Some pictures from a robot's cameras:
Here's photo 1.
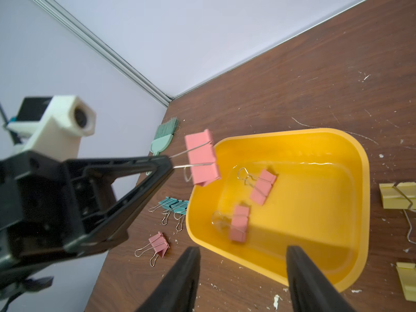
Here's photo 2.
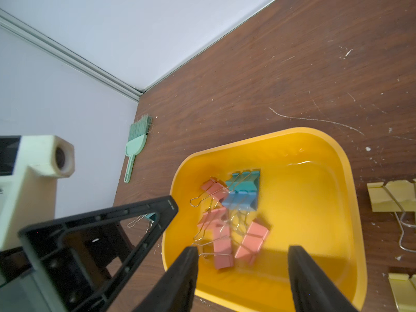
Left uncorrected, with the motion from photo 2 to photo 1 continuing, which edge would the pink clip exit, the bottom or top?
top
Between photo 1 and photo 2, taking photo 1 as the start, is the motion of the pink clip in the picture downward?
yes
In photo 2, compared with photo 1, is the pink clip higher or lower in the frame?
lower
